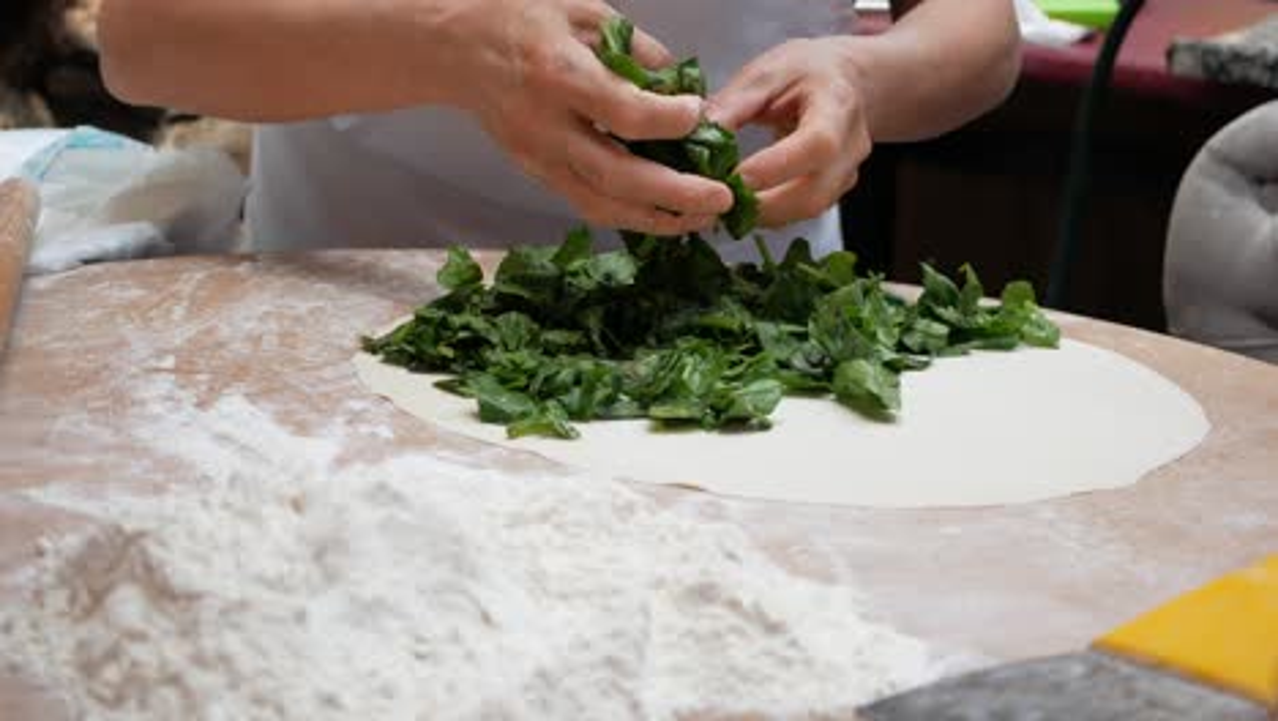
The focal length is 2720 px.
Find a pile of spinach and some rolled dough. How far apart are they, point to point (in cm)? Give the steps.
Pile of spinach: pixel (686, 334), depth: about 152.0 cm
Rolled dough: pixel (905, 457), depth: about 137.1 cm
Difference across the image: about 12.5 cm
Depth difference = 152.0 - 137.1 = 14.9 cm
Distance = sqrt(difference across the image^2 + depth difference^2) = sqrt(12.5^2 + 14.9^2) = 19.4 cm
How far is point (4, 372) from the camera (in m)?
1.460
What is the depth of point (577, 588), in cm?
116.0
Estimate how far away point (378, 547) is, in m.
1.153
